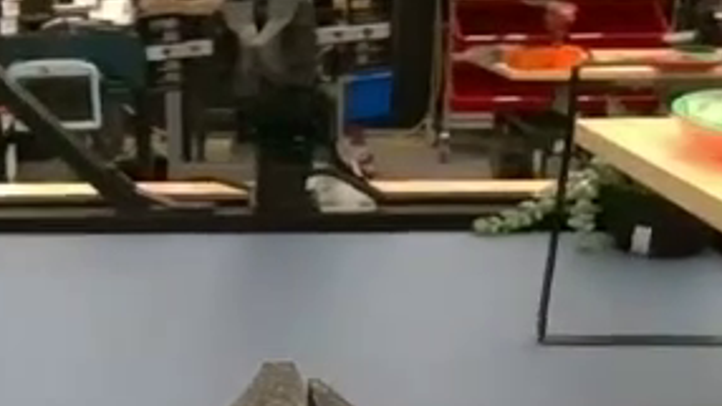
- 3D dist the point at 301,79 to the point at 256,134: 7 in.
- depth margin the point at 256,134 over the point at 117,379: 10 in.
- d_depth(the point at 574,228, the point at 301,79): 8 in.
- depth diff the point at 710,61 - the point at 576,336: 104 in.
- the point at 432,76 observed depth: 180 in.
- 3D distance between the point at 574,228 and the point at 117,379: 18 in.
